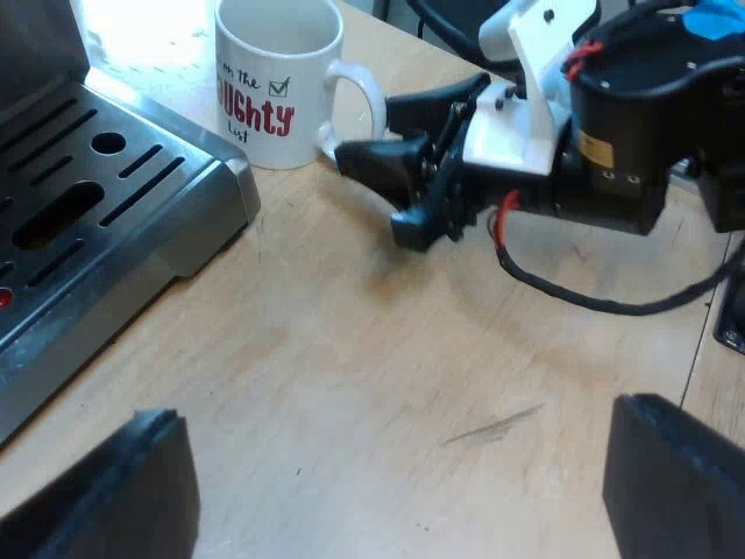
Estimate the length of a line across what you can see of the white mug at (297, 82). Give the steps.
Physical span ≈ 10.0 cm
Endpoints: (218, 85), (375, 81)
Span in pixels = sqrt((375 - 218)^2 + (85 - 81)^2) = 157 px
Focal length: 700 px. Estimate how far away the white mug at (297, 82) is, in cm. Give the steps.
Depth = focal length * physical span / span in pixels = 700 * 10.0 / 157 = 44.6 cm
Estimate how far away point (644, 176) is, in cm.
32.0
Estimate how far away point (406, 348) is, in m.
0.426
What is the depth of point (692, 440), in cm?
9.7
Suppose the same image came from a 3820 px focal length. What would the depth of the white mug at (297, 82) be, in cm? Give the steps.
Depth = focal length * physical span / span in pixels = 3820 * 10.0 / 157 = 243.3 cm
